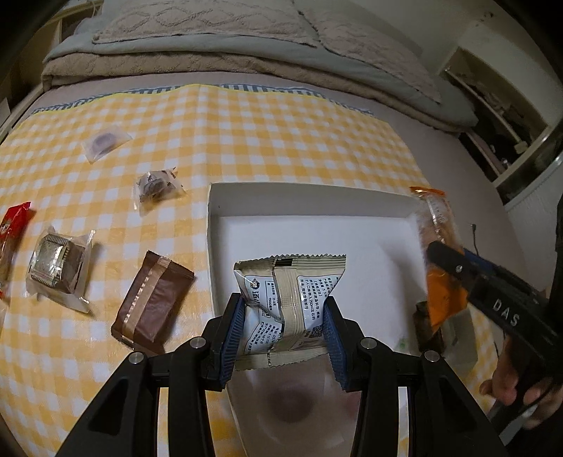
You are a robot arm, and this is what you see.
1. Say the depth of the point at (x=278, y=320). Give it in cm. A rough figure will do.
10 cm
2. How much distance separates the camera from the point at (x=256, y=73) (cm)? A rough figure will do.
45 cm
3. Camera distance of the point at (x=216, y=419) (cm)? A rough figure will do.
12 cm
4. Compare the depth of the point at (x=161, y=359) and the point at (x=260, y=242). Which is farther?
The point at (x=260, y=242)
5. What is the Euclidean distance between the point at (x=321, y=326) and the point at (x=216, y=419) (cm)? A rough figure will do.
11 cm
6. how far is it the point at (x=260, y=242) to the point at (x=352, y=251)
Give it in cm. A rough figure will do.
10 cm
